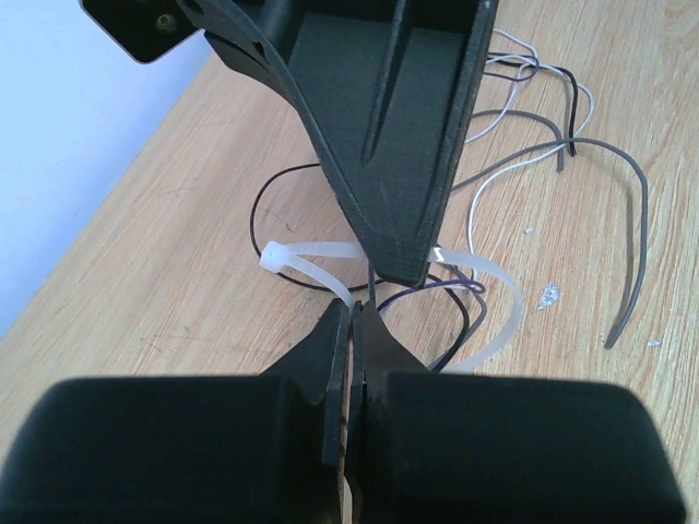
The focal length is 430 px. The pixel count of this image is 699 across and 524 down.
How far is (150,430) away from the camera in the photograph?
3.2 centimetres

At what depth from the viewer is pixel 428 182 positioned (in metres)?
0.115

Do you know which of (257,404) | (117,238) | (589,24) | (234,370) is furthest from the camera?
(117,238)

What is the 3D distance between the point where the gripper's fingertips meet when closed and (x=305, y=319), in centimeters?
15.5

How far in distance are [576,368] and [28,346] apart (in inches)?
19.51

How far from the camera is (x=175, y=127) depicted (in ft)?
1.826

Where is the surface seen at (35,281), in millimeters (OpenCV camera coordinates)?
(-393, 22, 528)

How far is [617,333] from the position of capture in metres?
0.207

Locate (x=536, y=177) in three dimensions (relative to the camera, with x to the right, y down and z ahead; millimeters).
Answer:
(123, -57, 281)

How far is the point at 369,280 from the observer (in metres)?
0.264

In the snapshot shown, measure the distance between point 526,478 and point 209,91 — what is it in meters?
0.630

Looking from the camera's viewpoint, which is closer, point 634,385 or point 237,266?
point 634,385

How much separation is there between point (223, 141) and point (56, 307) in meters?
0.253

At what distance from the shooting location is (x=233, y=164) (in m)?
0.450

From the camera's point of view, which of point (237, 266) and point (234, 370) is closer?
point (234, 370)

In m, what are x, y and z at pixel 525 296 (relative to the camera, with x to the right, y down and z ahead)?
(0.099, 0.019, 0.241)

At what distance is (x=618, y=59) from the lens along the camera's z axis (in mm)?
303

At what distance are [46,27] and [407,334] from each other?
1.875ft

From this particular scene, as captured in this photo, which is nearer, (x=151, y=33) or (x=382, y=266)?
(x=382, y=266)

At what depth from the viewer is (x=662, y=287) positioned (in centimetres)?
21.3

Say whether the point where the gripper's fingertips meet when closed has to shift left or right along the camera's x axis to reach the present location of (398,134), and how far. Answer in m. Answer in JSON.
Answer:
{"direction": "right", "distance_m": 0.020}

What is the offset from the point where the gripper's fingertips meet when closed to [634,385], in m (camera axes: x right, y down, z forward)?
(0.138, 0.039, 0.047)

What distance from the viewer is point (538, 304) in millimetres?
236

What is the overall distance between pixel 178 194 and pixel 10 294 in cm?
25.2

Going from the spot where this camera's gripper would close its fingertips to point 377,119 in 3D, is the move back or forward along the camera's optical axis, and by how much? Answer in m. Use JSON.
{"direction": "back", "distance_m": 0.031}

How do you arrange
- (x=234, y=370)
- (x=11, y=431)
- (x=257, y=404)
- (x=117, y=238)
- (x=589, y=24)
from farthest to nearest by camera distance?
1. (x=117, y=238)
2. (x=11, y=431)
3. (x=589, y=24)
4. (x=234, y=370)
5. (x=257, y=404)
